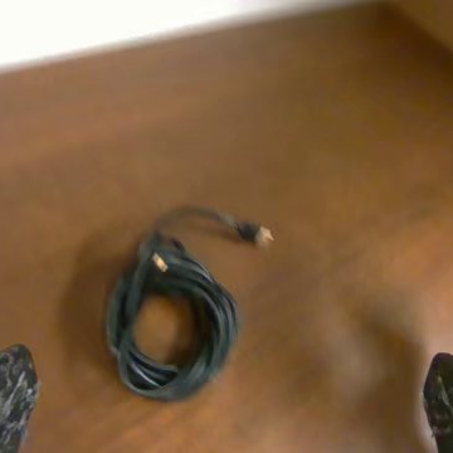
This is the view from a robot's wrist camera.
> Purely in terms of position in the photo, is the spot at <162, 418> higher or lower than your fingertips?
The spot at <162, 418> is lower in the photo.
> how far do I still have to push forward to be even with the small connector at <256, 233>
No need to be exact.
Something like 31 centimeters.
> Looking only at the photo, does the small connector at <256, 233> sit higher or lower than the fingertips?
In the photo, the small connector at <256, 233> appears higher than the fingertips.
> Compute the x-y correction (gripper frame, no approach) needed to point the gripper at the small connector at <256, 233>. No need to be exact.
Shift 2 centimeters right and 12 centimeters down.
